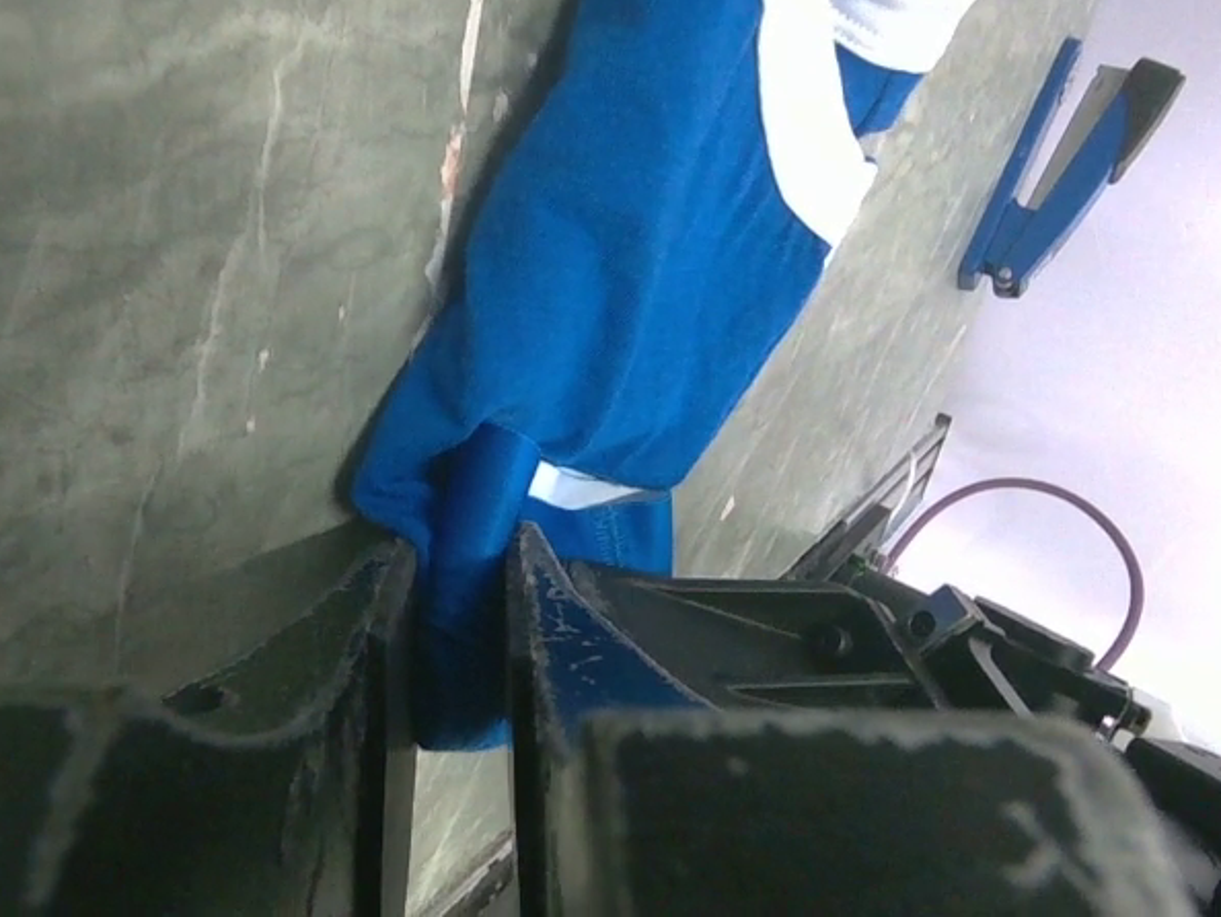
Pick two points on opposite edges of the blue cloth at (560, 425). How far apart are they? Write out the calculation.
True size ≈ 12.0 cm
Edges: (418, 726), (759, 7)
Size in pixels = √((759 − 418)² + (726 − 7)²) = 796 px
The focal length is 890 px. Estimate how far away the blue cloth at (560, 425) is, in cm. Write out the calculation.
Distance from the camera = focal length × true size / size in pixels = 890 × 12.0 / 796 = 13.4 cm
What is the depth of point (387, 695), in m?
0.093
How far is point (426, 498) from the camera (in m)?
0.138
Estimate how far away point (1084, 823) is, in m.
0.031
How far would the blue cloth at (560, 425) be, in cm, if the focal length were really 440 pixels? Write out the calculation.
Distance from the camera = focal length × true size / size in pixels = 440 × 12.0 / 796 = 6.6 cm
